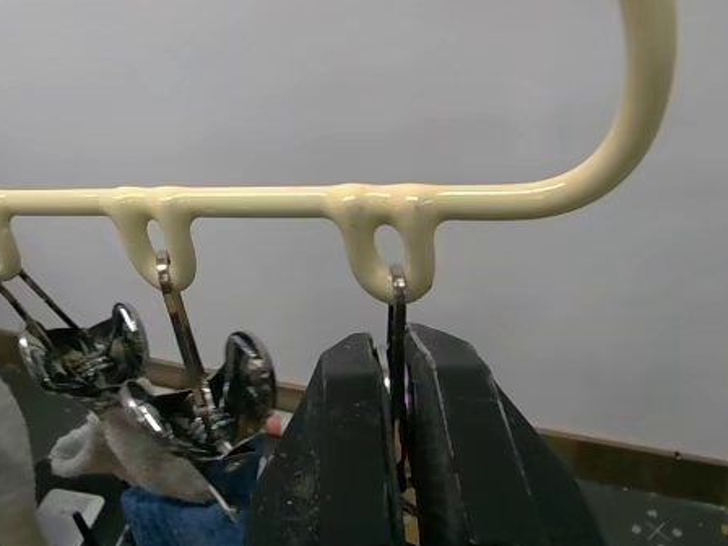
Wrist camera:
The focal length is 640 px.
The distance between the lens and point 381,480 is 2.6 inches.
The distance from the camera to point 407,203 is 4.2 inches.
The depth at point 345,415 is 2.9 inches.
Of the pair point 634,164 and point 556,486, the one farther out is point 634,164.
